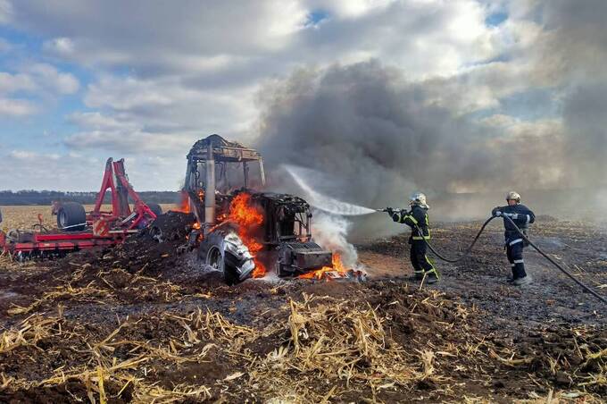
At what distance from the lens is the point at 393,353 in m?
5.04

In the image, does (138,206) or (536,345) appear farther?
(138,206)

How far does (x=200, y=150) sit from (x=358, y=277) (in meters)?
5.50

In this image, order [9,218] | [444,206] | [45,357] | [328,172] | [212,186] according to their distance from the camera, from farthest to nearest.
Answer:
[9,218] → [444,206] → [328,172] → [212,186] → [45,357]

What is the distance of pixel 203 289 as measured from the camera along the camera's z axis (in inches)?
325

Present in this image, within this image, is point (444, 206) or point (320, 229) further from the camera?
point (444, 206)

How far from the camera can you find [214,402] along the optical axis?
12.3 feet

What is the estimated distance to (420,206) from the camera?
10258 mm

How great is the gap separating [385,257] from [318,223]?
267 centimetres

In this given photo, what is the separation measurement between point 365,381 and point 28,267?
11.5 m

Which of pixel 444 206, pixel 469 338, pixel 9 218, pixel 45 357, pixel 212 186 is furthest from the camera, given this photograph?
pixel 9 218

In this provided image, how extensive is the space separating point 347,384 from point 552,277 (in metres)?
8.02

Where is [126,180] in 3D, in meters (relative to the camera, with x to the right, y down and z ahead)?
(-6.79, -0.84, 15.88)

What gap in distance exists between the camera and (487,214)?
111ft

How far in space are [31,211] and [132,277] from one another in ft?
176

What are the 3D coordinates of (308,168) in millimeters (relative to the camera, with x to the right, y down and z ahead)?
(218, -1489, 18438)

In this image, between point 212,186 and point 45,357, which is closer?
point 45,357

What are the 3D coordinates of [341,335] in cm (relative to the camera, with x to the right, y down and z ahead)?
(48, 170, 528)

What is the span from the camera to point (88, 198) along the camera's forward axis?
76500mm

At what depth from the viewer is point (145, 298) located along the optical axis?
7715 mm

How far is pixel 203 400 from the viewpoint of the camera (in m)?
3.83

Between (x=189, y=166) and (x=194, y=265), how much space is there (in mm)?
3062

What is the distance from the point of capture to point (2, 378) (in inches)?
161
